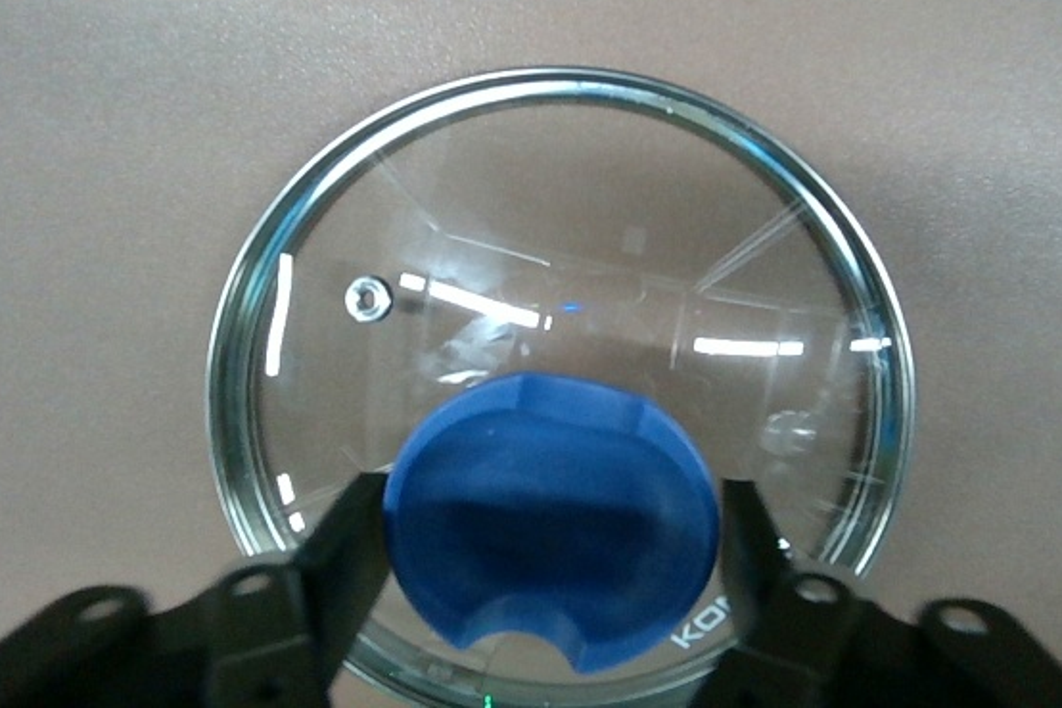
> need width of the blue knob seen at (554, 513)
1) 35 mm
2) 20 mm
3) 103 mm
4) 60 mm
4
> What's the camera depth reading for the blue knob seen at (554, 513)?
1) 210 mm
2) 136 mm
2
